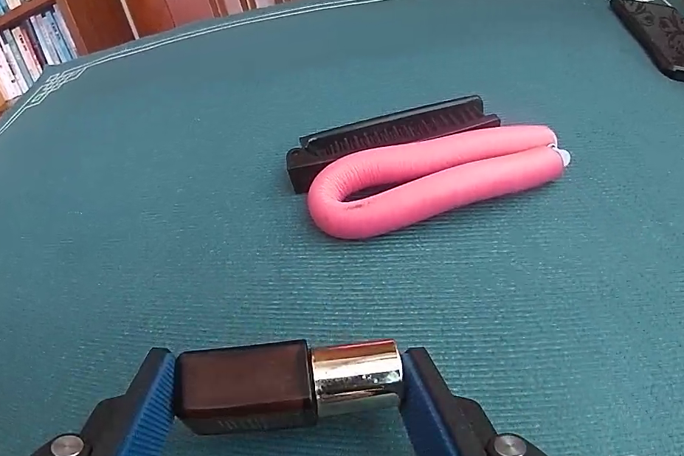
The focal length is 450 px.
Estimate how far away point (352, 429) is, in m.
0.126
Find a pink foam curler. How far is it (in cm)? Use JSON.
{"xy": [448, 172], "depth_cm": 16.4}
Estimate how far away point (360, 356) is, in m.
0.111
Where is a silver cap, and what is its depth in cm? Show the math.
Position in the image: (350, 375)
Endpoints: (312, 383), (402, 372)
Apparent size = √((402 − 312)² + (383 − 372)²) = 91 px
Actual size ≈ 2.3 cm
Depth = focal length × actual size / apparent size = 450 × 2.3 / 91 = 11.4 cm
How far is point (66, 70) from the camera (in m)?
0.507
